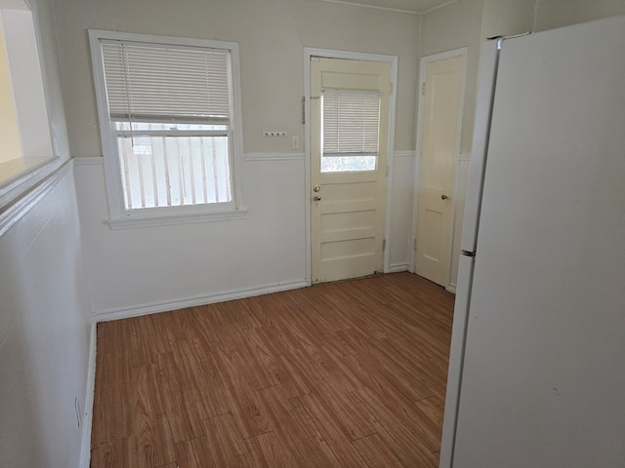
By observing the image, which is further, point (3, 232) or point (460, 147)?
point (460, 147)

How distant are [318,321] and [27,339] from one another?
2478 mm

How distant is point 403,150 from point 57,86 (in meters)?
3.14

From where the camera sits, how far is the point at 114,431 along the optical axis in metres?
2.09

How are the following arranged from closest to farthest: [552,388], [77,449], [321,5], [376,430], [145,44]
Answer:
[552,388] < [77,449] < [376,430] < [145,44] < [321,5]

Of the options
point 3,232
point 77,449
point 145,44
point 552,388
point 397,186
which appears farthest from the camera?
point 397,186

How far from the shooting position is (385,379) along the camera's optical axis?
2.53 m

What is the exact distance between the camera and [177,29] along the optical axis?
311 cm

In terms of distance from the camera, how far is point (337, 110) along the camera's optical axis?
3879mm

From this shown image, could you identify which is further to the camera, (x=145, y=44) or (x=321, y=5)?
(x=321, y=5)

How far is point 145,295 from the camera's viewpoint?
135 inches

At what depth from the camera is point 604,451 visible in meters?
0.99

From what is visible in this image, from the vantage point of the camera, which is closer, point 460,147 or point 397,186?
point 460,147

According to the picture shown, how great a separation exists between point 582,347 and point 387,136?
341cm

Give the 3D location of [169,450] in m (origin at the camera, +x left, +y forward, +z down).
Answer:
(0.71, 1.97, 1.08)

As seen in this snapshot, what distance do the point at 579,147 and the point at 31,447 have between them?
1540 mm

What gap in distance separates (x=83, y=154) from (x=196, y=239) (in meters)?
1.09

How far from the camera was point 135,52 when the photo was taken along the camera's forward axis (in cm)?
304

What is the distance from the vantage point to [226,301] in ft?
12.1

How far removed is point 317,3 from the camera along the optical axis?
3576 millimetres

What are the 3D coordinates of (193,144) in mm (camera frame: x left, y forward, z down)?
(1012, 3369, -762)

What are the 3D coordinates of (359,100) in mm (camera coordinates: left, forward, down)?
(-475, 3961, -1337)

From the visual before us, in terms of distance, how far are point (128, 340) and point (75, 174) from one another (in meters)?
1.34
